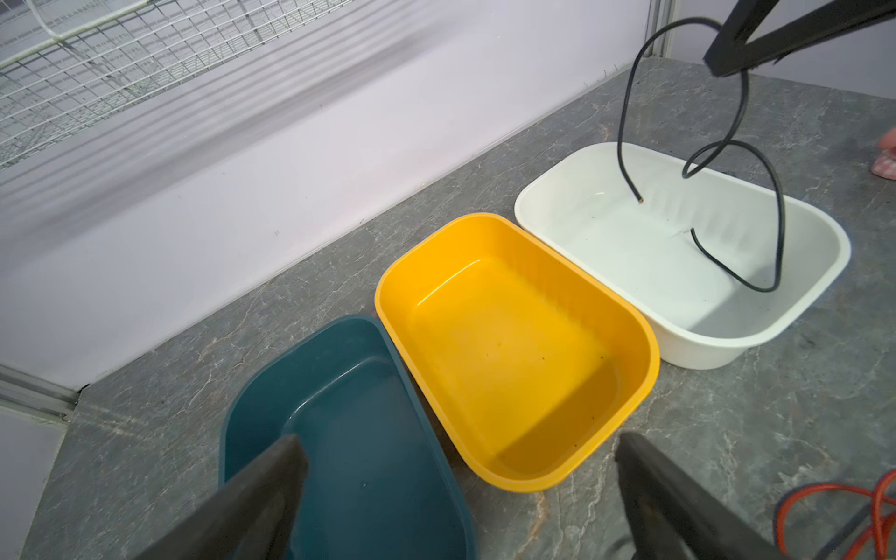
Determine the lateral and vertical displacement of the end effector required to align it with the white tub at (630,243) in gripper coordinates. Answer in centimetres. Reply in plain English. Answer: The sideways and vertical offset from the gripper's axis to the white tub at (630,243) is 20.2 cm right and 4.1 cm down.
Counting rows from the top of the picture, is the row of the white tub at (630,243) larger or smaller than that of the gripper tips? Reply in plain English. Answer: The row number is smaller for the white tub at (630,243).
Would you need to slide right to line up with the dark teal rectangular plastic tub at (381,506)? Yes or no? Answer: no
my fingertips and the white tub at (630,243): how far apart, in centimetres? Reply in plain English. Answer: The white tub at (630,243) sits 33.9 cm from the gripper's fingertips.
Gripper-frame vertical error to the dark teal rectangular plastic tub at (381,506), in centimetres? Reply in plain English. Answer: The up/down move of the end effector in its own frame that lines it up with the dark teal rectangular plastic tub at (381,506) is 19.2 cm down.
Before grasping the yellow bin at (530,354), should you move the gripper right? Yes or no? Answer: yes
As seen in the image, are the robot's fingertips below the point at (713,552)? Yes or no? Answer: No.
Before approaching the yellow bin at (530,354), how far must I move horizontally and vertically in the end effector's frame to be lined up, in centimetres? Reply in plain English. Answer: The alignment correction needed for the yellow bin at (530,354) in the gripper's frame is 7.7 cm right and 11.4 cm down.
